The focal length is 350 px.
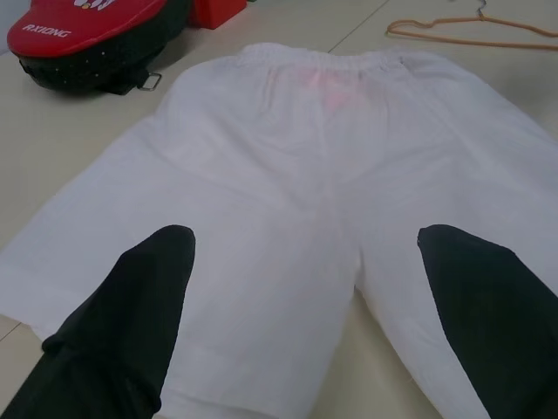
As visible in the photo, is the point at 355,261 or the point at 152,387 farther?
the point at 355,261

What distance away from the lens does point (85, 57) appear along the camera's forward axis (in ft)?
1.186

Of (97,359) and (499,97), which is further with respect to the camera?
(499,97)

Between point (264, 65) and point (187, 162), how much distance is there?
165 millimetres

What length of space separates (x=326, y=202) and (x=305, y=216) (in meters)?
0.023

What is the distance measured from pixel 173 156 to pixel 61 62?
164 millimetres

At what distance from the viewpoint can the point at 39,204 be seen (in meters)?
0.305

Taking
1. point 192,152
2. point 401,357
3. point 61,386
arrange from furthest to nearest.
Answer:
point 192,152 → point 401,357 → point 61,386

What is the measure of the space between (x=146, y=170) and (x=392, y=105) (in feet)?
0.836

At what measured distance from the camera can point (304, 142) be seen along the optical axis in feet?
1.079

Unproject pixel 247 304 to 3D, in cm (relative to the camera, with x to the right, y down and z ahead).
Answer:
(-2.2, 6.4, 23.8)

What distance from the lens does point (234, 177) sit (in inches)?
12.16

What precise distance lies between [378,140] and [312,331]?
0.627 feet

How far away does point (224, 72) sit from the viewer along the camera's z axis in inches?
15.59

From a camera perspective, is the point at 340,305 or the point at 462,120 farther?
the point at 462,120

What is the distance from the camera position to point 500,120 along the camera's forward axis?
0.338 m

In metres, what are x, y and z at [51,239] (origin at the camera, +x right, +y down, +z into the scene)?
(-0.184, 0.023, 0.274)

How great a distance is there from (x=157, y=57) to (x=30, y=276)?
0.335m

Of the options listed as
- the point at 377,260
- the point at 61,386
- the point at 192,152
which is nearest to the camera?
the point at 61,386

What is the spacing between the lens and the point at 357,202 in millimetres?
284

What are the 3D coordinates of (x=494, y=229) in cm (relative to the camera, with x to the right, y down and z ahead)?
(16.8, 1.4, 26.5)

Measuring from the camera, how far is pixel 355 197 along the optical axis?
287 millimetres

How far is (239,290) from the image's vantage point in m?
0.244
